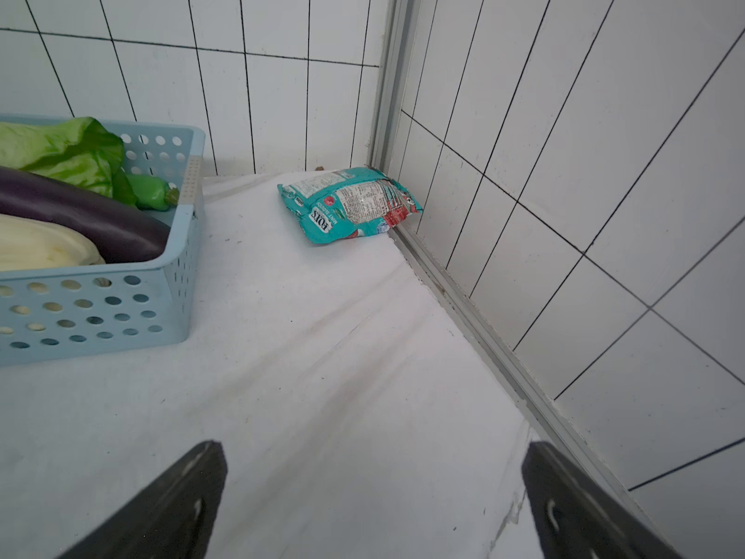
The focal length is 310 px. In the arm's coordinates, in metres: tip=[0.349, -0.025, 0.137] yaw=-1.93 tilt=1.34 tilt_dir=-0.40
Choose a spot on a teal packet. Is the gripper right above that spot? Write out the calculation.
Teal packet: pixel (351, 206)
Spot straight below the gripper: (343, 558)
Gap right in the picture: about -0.019 m, after correcting for the viewing angle (in raw pixels, the point is right of the landing spot)
Gap up in the picture: about 0.306 m
Picture right, in the arm's axes = (cos(yaw), sin(yaw)) = (cos(-1.93), sin(-1.93)) = (-0.352, -0.936)
Picture up, in the arm's axes = (-sin(yaw), cos(yaw)) = (0.936, -0.352)
Move = gap right * picture right + gap up * picture up = -0.019 * (-0.352, -0.936) + 0.306 * (0.936, -0.352) = (0.293, -0.090) m
Goal = tip + move = (0.349, -0.025) + (0.293, -0.090) = (0.642, -0.115) m
Distance to move = sqrt(0.293^2 + (-0.090)^2) = 0.307 m
Lined up (within 0.02 m)? 0.307 >= 0.02, so no
